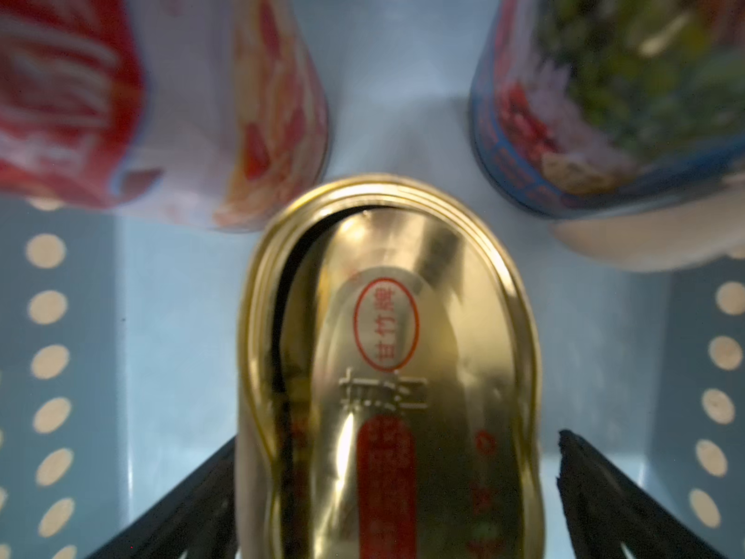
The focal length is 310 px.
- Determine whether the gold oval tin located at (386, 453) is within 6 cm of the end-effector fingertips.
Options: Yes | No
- Yes
